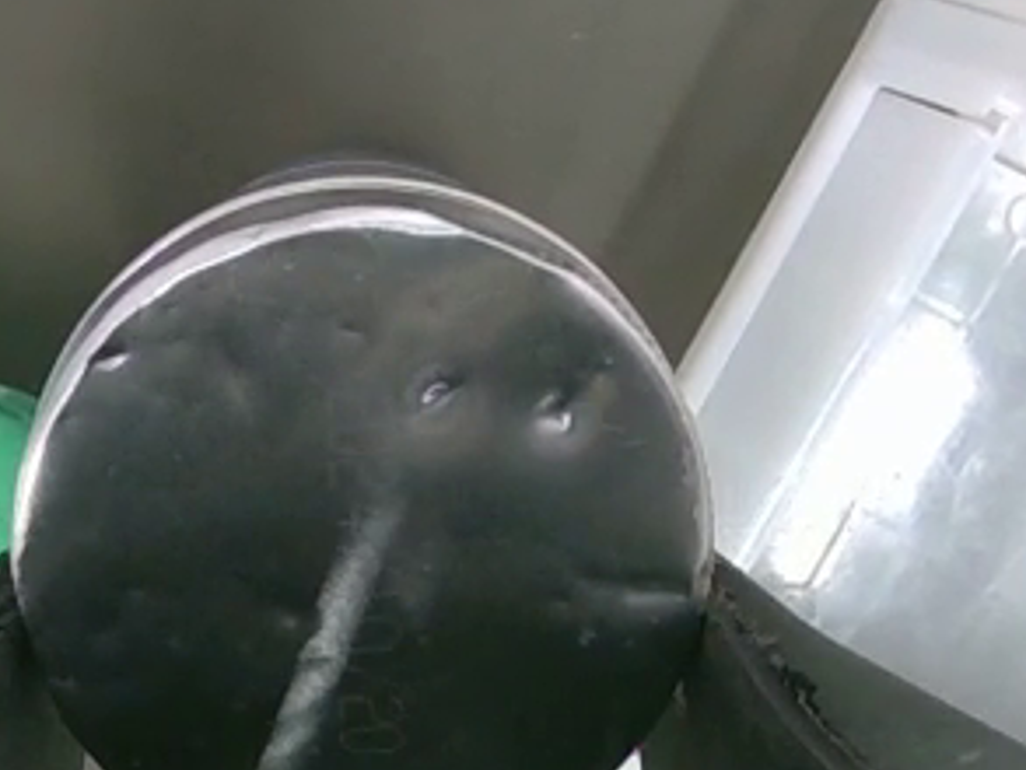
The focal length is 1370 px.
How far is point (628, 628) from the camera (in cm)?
11.3
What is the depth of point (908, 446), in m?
0.26
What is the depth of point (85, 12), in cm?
24.3
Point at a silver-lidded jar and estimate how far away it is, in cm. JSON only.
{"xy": [362, 537], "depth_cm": 11.0}
